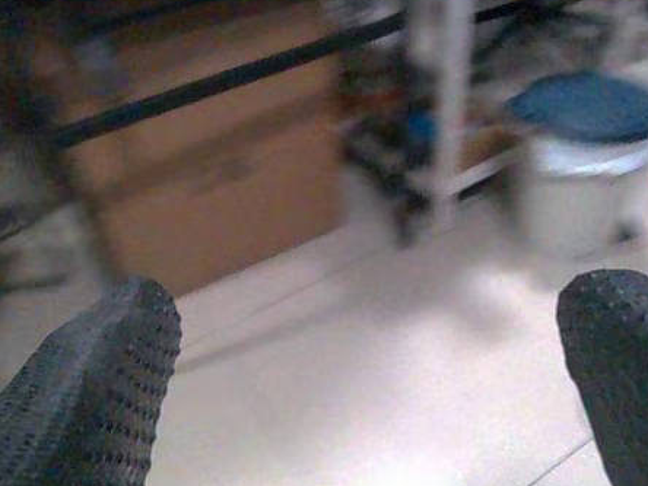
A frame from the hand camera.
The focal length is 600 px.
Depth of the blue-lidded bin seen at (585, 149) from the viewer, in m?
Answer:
Close to 0.985 meters.
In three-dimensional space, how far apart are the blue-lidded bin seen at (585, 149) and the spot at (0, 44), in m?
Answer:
Roughly 0.895 meters.
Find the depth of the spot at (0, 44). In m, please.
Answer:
0.783 meters or so.
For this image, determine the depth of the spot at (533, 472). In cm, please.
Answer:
Its depth is about 84.1 centimeters.
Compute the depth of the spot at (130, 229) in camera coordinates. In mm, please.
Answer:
Somewhere near 1061 millimeters.
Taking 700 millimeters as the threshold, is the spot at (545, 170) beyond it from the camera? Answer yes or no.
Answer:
yes
